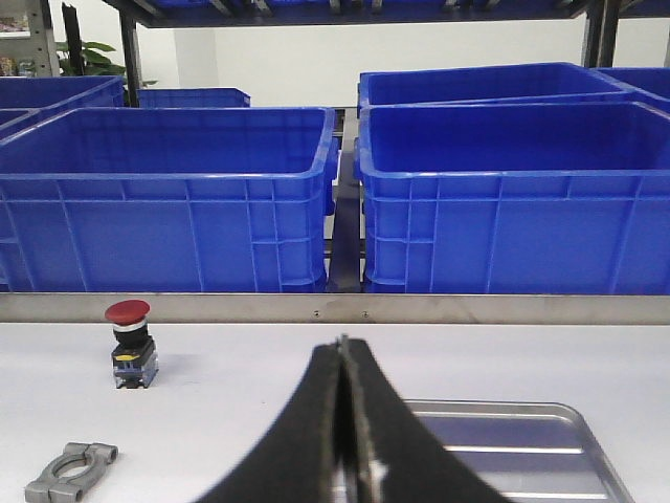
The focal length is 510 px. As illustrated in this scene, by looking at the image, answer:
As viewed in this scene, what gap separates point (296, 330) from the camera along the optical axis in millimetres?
580

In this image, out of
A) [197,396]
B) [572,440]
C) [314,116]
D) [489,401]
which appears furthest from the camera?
[314,116]

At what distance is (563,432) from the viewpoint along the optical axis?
0.409 metres

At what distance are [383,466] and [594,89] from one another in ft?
3.273

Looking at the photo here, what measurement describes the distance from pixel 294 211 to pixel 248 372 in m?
0.173

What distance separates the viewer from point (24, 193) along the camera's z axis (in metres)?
0.559

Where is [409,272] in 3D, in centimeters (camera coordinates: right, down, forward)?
(8.8, 3.8, 58.2)

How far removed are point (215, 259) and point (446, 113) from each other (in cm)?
42.8

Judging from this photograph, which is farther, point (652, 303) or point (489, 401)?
point (652, 303)

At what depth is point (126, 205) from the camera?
1.843 ft

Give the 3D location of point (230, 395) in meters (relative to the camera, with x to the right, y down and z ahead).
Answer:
(-0.092, 0.142, 0.471)

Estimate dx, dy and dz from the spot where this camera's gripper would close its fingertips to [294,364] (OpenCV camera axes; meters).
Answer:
(-0.040, 0.093, 0.399)

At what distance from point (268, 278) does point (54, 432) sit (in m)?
0.255

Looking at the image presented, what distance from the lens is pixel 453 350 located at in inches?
21.05

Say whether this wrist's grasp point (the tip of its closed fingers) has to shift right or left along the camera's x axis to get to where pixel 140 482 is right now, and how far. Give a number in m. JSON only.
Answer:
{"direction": "left", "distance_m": 0.140}

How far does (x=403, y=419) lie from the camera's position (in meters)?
0.081

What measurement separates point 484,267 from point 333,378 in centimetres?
50.9

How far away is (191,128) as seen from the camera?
82.6cm

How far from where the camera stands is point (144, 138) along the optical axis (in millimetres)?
836

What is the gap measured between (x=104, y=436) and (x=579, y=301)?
491mm

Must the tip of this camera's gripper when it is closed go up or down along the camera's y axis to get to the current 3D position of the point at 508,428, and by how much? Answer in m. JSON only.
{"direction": "down", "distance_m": 0.118}

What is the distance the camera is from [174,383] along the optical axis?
0.490m

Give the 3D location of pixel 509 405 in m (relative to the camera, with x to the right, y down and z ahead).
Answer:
(0.148, 0.138, 0.432)

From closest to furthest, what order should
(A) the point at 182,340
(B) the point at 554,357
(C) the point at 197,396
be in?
(C) the point at 197,396 → (B) the point at 554,357 → (A) the point at 182,340

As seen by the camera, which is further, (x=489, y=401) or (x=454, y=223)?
(x=454, y=223)

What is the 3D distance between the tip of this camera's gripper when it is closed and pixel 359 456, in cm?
4.3

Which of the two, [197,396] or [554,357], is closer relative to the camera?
[197,396]
